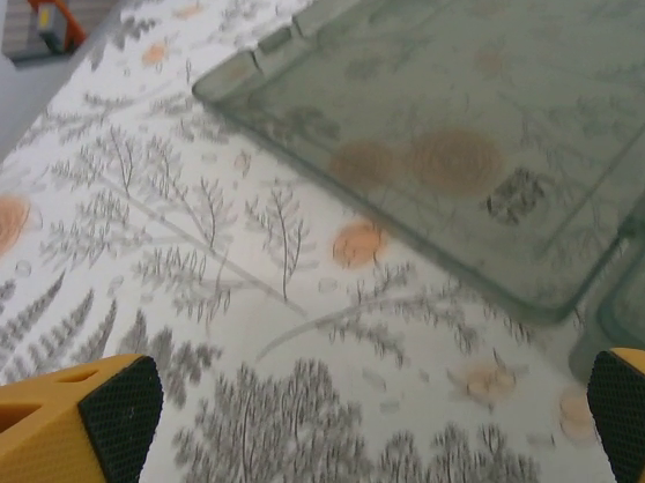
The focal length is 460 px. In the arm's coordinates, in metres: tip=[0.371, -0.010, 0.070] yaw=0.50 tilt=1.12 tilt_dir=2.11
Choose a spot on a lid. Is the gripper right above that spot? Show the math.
Lid: at (486, 102)
Spot straight below the gripper: (392, 438)
Error right in the picture ≈ 0.050 m
Error up in the picture ≈ 0.141 m
Picture right, in the arm's axes = (cos(yaw), sin(yaw)) = (cos(0.50), sin(0.50)) = (0.878, 0.479)
Picture up, in the arm's axes = (-sin(yaw), cos(yaw)) = (-0.479, 0.878)
Move = error right × picture right + error up × picture up = 0.050 × (0.878, 0.479) + 0.141 × (-0.479, 0.878) = (-0.024, 0.148) m
New position = tip + move = (0.371, -0.010) + (-0.024, 0.148) = (0.347, 0.138) m
Distance to move = √((-0.024)² + 0.148²) = 0.150 m
Lined up (within 0.02 m)? 0.150 ≥ 0.02, so no
